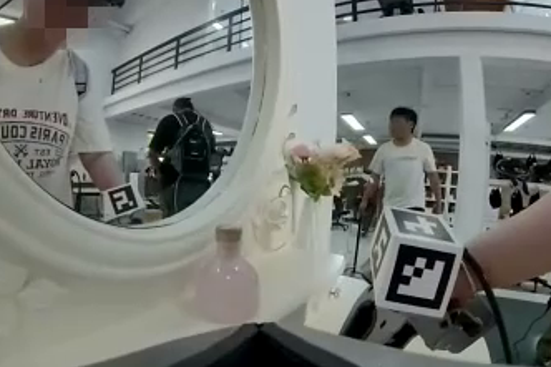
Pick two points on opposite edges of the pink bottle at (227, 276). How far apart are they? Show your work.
Physical size ≈ 7.5 cm
Opposite edges: (195, 276), (258, 276)
Apparent size = 258 - 195 = 63 px
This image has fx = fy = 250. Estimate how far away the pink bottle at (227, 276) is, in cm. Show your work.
Distance from the camera = focal length × physical size / apparent size = 250 × 7.5 / 63 = 29.8 cm
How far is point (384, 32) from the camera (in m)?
2.251
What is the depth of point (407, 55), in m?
2.219
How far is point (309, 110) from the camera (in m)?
0.606
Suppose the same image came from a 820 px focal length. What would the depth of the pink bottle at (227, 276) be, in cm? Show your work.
Distance from the camera = focal length × physical size / apparent size = 820 × 7.5 / 63 = 97.6 cm
